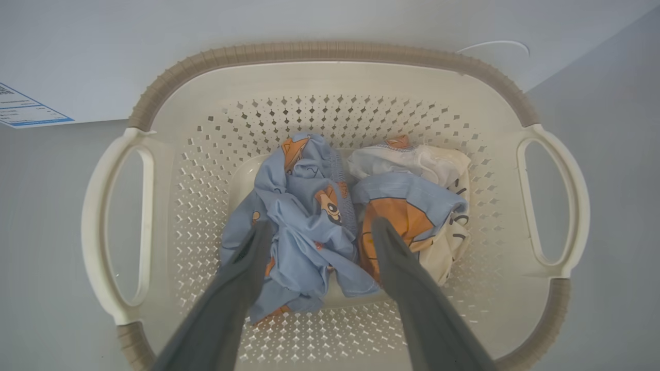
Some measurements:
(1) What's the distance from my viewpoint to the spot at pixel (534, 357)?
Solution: 15.2cm
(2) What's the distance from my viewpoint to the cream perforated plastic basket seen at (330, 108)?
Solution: 23.2cm
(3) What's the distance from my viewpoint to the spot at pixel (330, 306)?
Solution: 25.7cm
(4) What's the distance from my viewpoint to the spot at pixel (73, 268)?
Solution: 25.3cm
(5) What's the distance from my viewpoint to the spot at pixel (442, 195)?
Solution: 21.0cm
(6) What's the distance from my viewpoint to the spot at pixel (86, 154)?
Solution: 27.7cm
